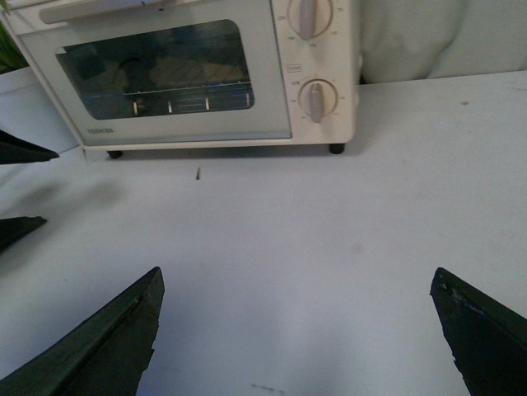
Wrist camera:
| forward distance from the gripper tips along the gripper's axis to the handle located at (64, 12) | 276 mm |
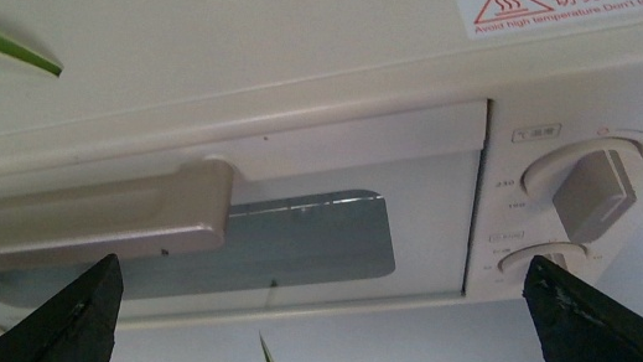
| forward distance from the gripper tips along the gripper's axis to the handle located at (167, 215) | 41 mm |
